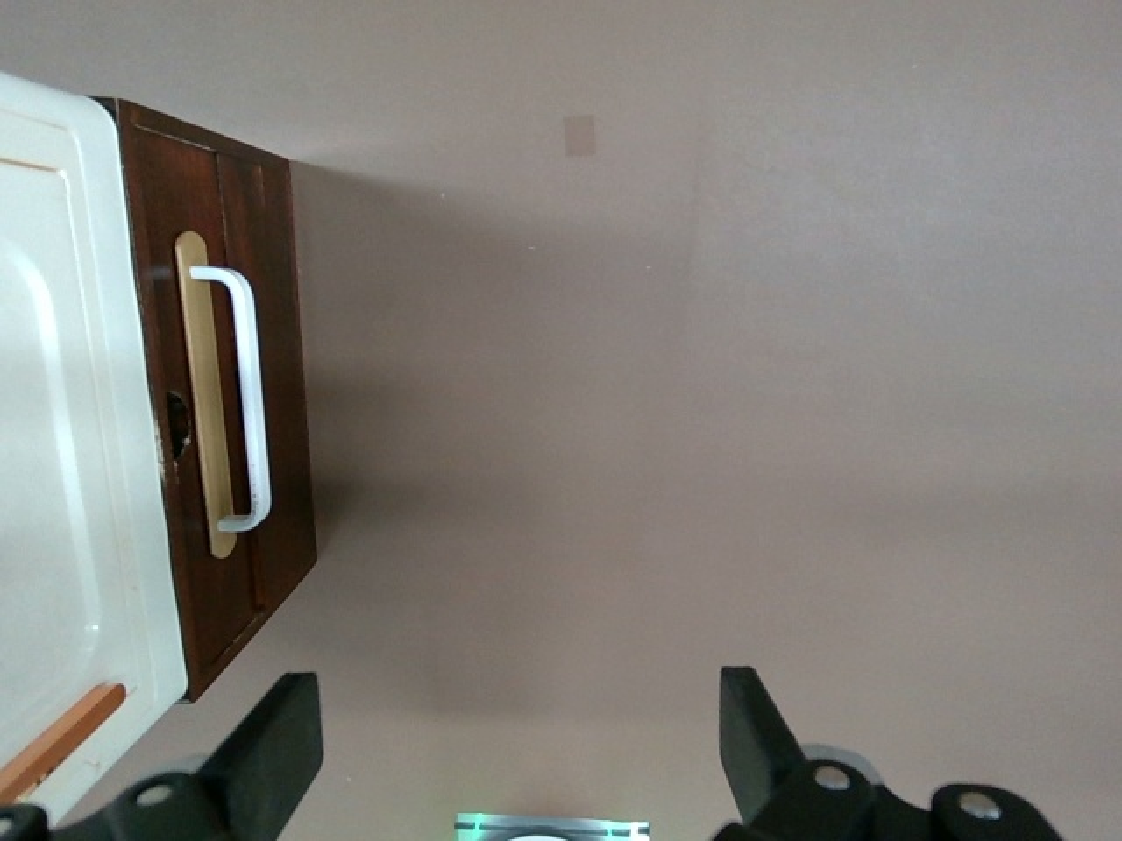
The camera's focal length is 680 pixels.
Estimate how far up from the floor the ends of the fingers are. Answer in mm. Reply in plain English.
The drop is 414 millimeters.
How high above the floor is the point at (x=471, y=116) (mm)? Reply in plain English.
It's 0 millimeters up.
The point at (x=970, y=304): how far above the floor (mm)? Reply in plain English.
Its height is 0 millimeters.
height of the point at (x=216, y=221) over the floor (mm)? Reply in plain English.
Its height is 116 millimeters.
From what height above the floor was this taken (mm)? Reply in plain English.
It's 558 millimeters up.
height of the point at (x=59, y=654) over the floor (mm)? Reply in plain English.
It's 289 millimeters up.
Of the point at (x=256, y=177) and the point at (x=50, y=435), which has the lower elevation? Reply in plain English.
It's the point at (x=256, y=177).
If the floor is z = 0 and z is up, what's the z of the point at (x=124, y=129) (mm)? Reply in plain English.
Its height is 193 millimeters.
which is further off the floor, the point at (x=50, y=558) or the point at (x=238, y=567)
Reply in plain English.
It's the point at (x=50, y=558).
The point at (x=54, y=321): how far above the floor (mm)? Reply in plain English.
It's 257 millimeters up.
